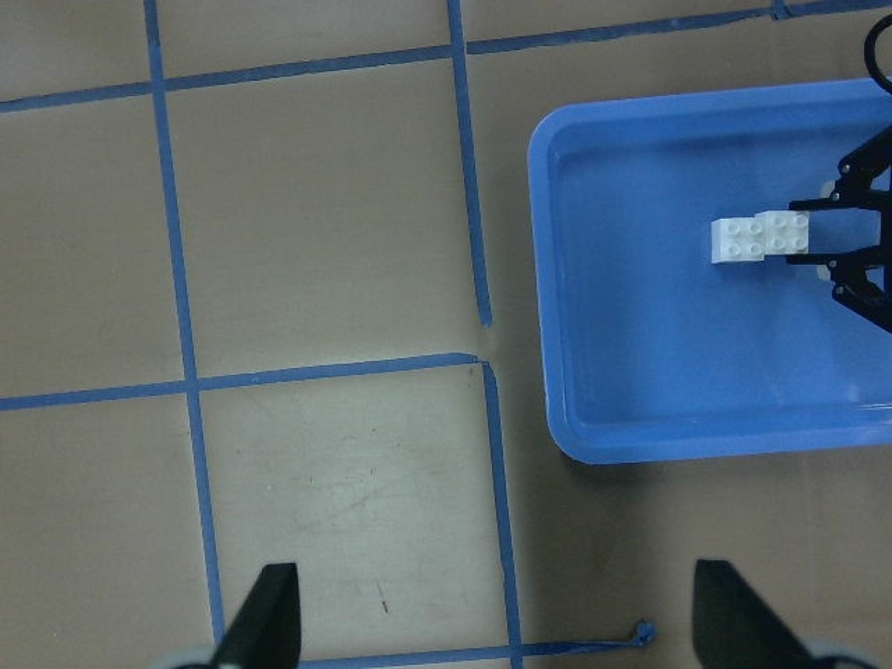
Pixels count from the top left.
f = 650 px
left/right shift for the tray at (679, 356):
right: 16.4 centimeters
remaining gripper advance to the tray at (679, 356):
34.7 centimeters
